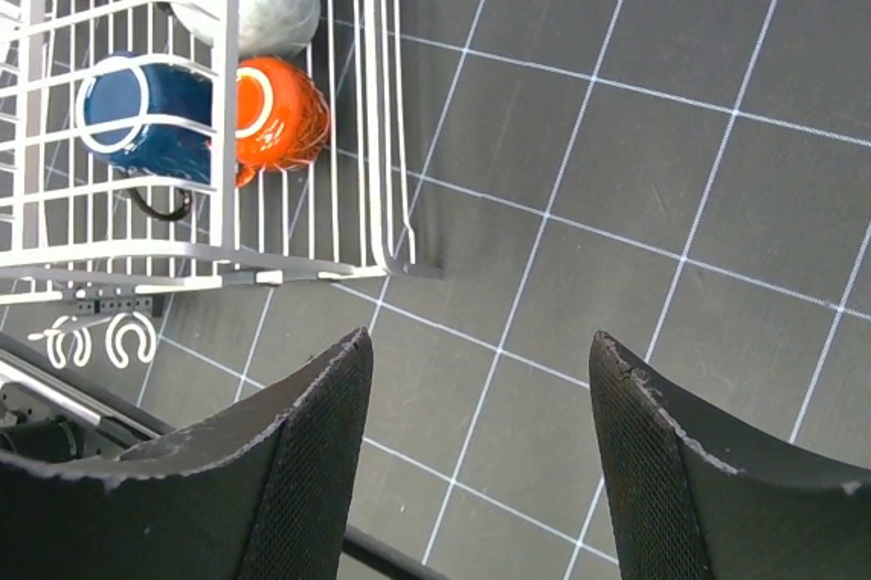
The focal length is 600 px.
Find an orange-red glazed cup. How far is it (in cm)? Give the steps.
Location: (282, 112)
Opposite edges: (283, 61), (283, 168)
Size in pixels = 168 - 61 = 107 px
True size ≈ 7.7 cm
Depth = focal length × true size / size in pixels = 600 × 7.7 / 107 = 43.2 cm
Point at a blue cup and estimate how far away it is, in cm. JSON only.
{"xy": [124, 92], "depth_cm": 42.2}
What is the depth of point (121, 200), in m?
0.585
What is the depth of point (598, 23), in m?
0.450
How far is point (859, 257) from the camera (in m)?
0.385
